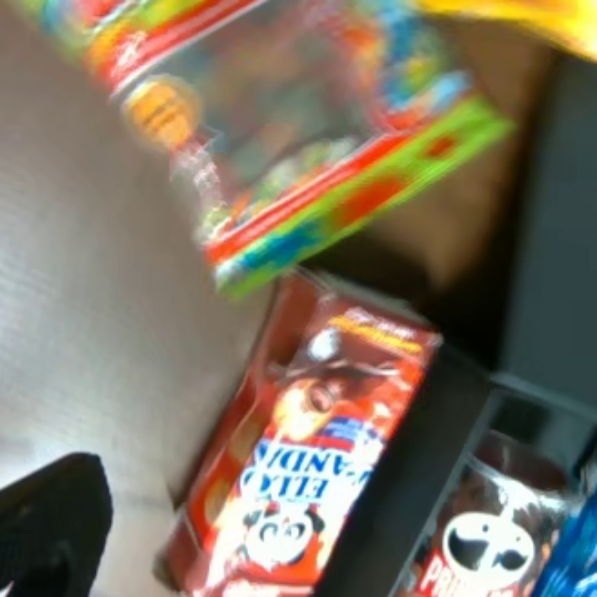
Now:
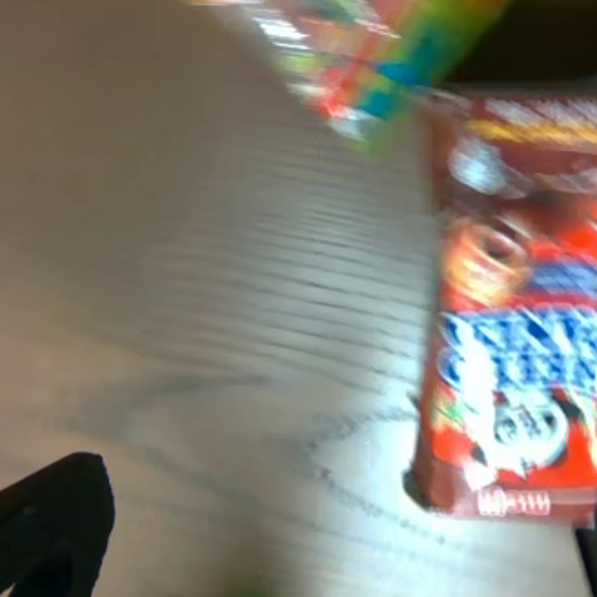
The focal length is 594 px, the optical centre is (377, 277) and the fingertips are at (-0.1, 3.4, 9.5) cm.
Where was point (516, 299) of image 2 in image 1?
[311, 438]
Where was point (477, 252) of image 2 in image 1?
[300, 400]
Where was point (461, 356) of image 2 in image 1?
[259, 472]
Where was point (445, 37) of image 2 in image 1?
[314, 235]
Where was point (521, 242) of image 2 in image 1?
[330, 401]
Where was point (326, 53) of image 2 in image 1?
[232, 214]
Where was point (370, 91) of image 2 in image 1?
[247, 251]
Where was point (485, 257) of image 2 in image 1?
[304, 405]
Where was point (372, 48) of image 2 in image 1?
[265, 223]
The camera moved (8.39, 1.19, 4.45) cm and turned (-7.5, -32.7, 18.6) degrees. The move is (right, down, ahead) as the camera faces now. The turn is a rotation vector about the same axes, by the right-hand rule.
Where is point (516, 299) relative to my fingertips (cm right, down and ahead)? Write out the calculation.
Same point in image 1: (311, 438)
Lens distortion: small
With the camera's turn undone = (311, 438) rotated by (7.5, 32.7, -18.6) degrees = (713, 326)
Shift in x = 713 - 516 = 197 px
Pixels from centre = 713 - 377 = 336 px
Depth = (focal length * move right - pixels from centre * move ahead) / shift = (594 * 8.39 - 336 * 4.45) / 197 = (4983.66 - 1495.2) / 197 = 3488.46 / 197 = 17.7 cm
Right of the camera = (x - centre x) * depth / focal length = (516 - 377) * 17.7 / 594 = 4.1 cm
Down from the camera = (y - centre y) * depth / focal length = (299 - 277) * 17.7 / 594 = 0.7 cm
Offset = (right, down, depth) - fingertips = (4.1, 0.7, 17.7) - (-0.1, 3.4, 9.5) = (4.2, -2.7, 8.2) cm
Between the fingers? no
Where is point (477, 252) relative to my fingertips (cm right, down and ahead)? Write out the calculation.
Same point in image 1: (300, 400)
Lens distortion: small
With the camera's turn undone = (300, 400) rotated by (7.5, 32.7, -18.6) degrees = (687, 289)
Shift in x = 687 - 477 = 210 px
Pixels from centre = 687 - 377 = 310 px
Depth = (focal length * move right - pixels from centre * move ahead) / shift = (594 * 8.39 - 310 * 4.45) / 210 = (4983.66 - 1379.5) / 210 = 3604.16 / 210 = 17.2 cm
Right of the camera = (x - centre x) * depth / focal length = (477 - 377) * 17.2 / 594 = 2.9 cm
Down from the camera = (y - centre y) * depth / focal length = (252 - 277) * 17.2 / 594 = -0.7 cm
Offset = (right, down, depth) - fingertips = (2.9, -0.7, 17.2) - (-0.1, 3.4, 9.5) = (3.0, -4.1, 7.7) cm
Between the fingers? no
